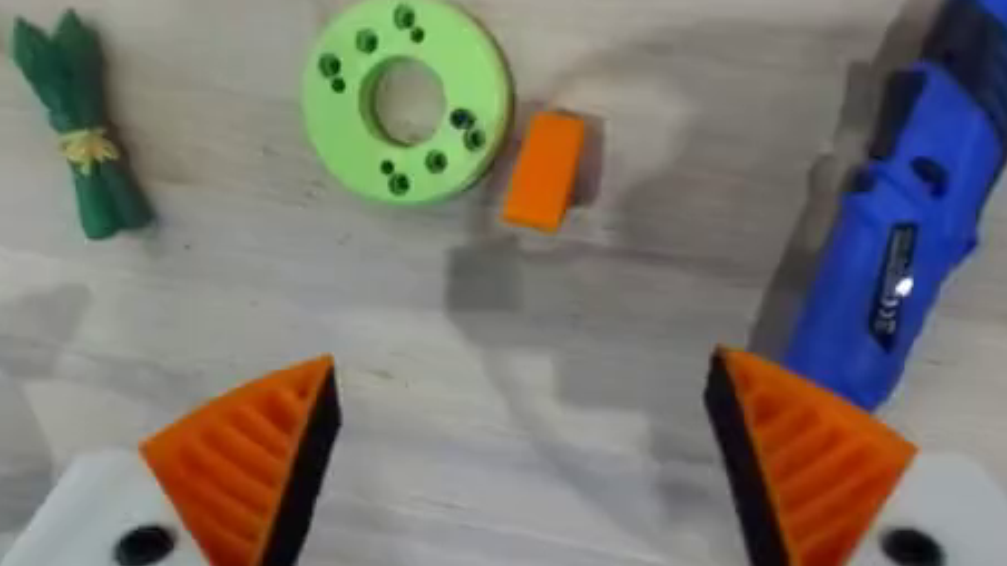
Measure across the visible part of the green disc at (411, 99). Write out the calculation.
Physical size ≈ 8.9 cm
Edges: (304, 99), (511, 99)
Size in the image = 511 − 304 = 207 px
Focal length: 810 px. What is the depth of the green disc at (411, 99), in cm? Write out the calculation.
Depth = focal length × physical size ÷ size in the image = 810 × 8.9 ÷ 207 = 34.8 cm
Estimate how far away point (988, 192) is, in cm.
31.5
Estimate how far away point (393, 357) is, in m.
0.39
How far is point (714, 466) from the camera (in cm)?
38.8
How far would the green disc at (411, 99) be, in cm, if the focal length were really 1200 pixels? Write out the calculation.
Depth = focal length × physical size ÷ size in the image = 1200 × 8.9 ÷ 207 = 51.6 cm
